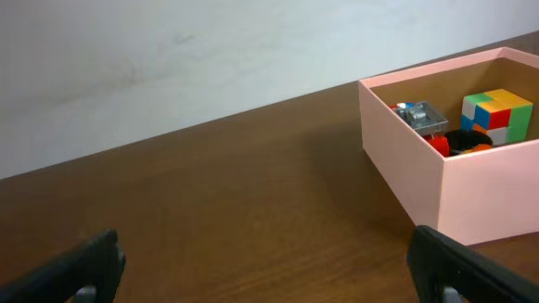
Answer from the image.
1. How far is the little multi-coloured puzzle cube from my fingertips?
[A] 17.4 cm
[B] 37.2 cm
[B]
